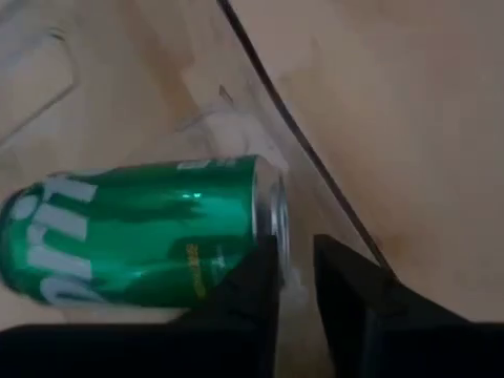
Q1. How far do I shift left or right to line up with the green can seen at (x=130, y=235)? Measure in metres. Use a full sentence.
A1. Compared with the fingertips, the green can seen at (x=130, y=235) sits off to the side by 0.057 m to the left.

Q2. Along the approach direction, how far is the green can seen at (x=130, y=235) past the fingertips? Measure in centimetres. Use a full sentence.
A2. Looking down the gripper's axis, the fingertips are behind the green can seen at (x=130, y=235) by 1.4 cm.

